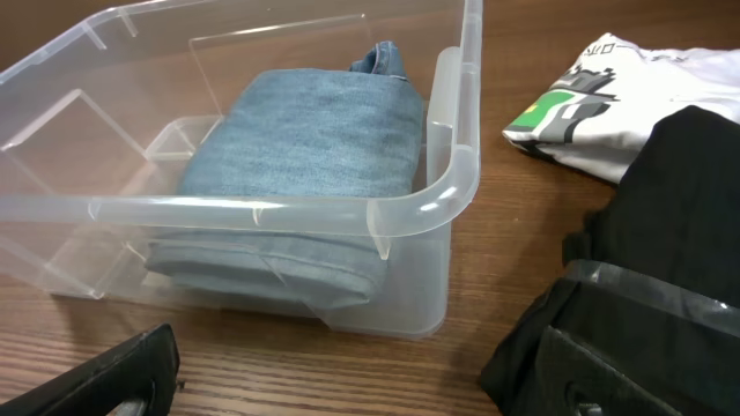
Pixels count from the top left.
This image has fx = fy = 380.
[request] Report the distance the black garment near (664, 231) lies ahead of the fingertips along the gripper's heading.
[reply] 8.6 cm
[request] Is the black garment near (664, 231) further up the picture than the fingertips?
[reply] yes
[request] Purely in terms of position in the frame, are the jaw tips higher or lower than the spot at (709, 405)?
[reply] higher
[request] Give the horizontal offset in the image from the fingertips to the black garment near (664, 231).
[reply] 14.2 cm right
